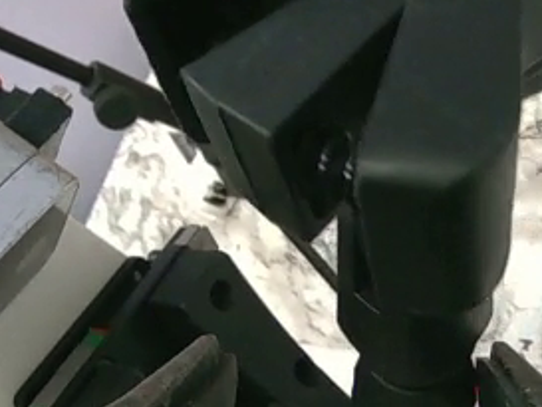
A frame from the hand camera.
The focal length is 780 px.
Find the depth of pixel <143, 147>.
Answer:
72.5 cm or so.
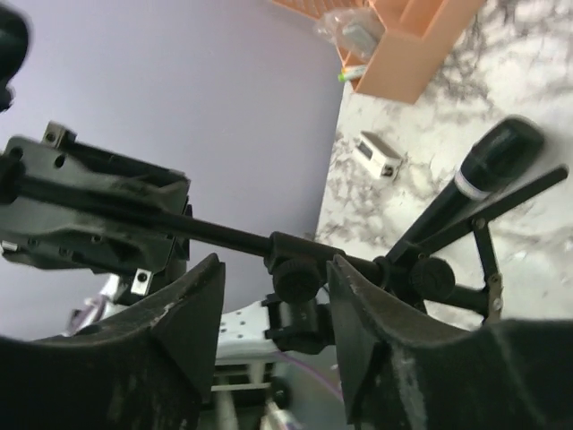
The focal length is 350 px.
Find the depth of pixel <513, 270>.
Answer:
31.2 cm or so.
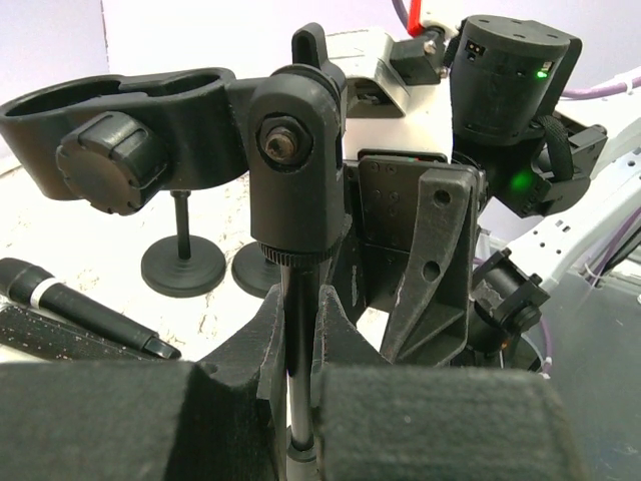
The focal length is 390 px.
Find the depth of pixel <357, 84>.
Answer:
16.8 cm or so.
